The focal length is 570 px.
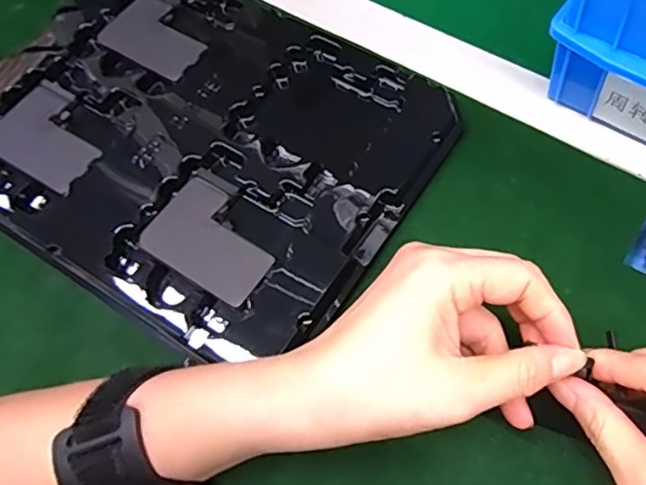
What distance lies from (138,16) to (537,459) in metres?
0.39

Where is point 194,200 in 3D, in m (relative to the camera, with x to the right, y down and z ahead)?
(-0.071, -0.025, 0.356)

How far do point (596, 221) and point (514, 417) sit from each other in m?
0.14

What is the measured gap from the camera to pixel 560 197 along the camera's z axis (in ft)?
1.07

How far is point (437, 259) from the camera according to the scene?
8.95 inches

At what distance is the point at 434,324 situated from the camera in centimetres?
22.4

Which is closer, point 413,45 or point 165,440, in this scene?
point 165,440

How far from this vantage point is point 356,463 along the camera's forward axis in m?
0.28

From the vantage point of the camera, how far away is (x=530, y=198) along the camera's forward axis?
0.33m

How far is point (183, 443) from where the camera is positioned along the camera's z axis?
24.0 centimetres

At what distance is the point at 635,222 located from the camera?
0.31 m

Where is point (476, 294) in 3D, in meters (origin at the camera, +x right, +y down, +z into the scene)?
(0.063, 0.021, 0.225)

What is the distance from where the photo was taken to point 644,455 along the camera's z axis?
0.660 ft

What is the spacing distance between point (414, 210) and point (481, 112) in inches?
3.23

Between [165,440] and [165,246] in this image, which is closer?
[165,440]

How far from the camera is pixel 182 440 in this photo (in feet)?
0.79

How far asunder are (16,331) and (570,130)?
0.34 metres

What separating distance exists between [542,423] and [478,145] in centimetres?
17.0

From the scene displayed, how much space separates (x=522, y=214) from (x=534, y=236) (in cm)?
1.7

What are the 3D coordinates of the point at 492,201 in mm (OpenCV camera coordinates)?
(104, -25, 333)
